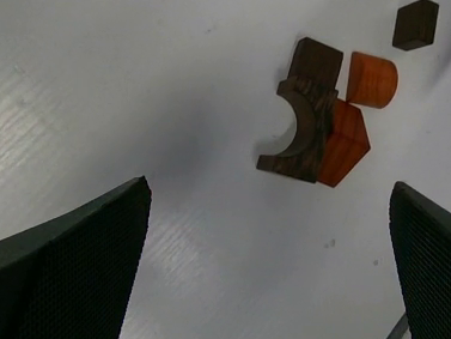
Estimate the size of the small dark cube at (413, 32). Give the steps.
Actual size ≈ 3.3 cm
Opposite edges: (411, 49), (419, 1)
Apparent size = √((419 - 411)² + (49 - 1)²) = 49 px
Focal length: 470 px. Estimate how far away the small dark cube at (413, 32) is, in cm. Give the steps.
Depth = focal length × actual size / apparent size = 470 × 3.3 / 49 = 31.7 cm
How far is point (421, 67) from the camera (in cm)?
35.2
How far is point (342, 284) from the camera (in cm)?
32.2
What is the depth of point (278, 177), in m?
0.304
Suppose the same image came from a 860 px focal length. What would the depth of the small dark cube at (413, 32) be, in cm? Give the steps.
Depth = focal length × actual size / apparent size = 860 × 3.3 / 49 = 57.9 cm
